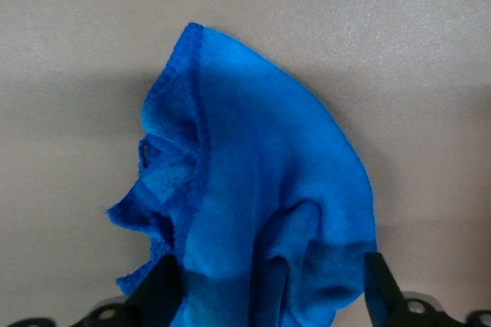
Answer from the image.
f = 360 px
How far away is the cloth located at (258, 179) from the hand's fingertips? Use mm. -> Distance from the claw tips to the cloth located at (258, 179) is estimated at 47 millimeters.
